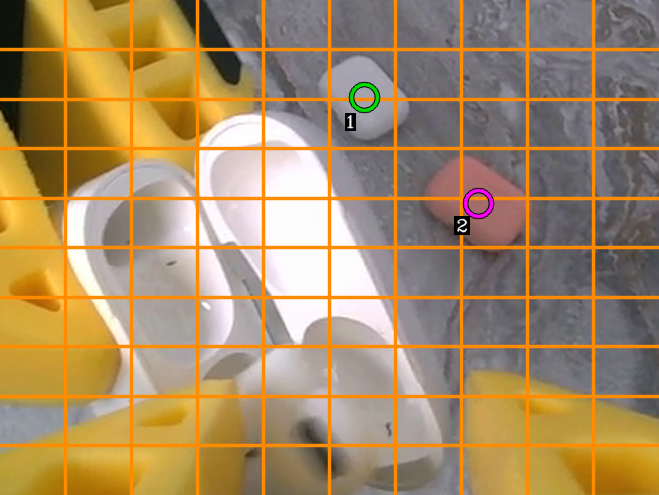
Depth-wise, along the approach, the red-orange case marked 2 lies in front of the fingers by 11.2 inches.
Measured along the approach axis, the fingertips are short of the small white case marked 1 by 13.8 inches.
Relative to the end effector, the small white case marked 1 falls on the right.
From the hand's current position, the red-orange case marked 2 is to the right.
